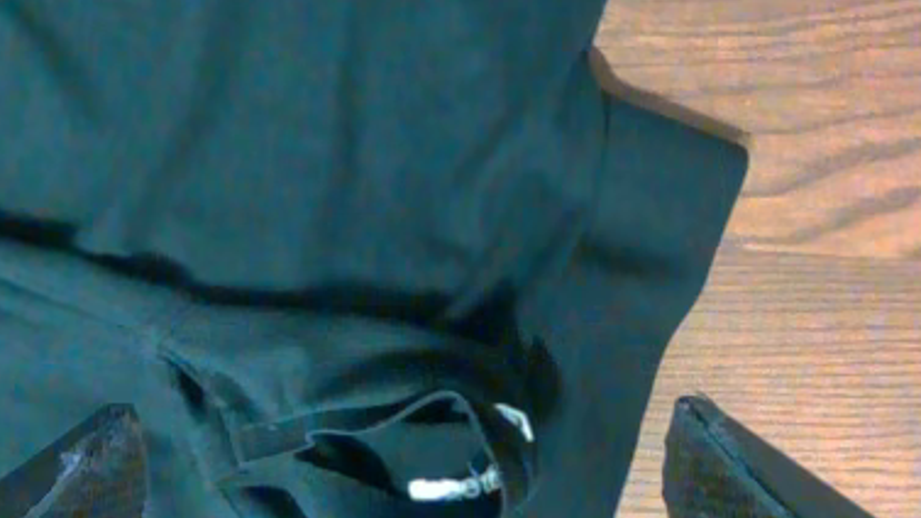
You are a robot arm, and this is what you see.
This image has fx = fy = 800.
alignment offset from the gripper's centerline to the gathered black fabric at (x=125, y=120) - left: 12.0 cm; down: 5.1 cm
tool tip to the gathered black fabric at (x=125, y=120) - 28.2 cm
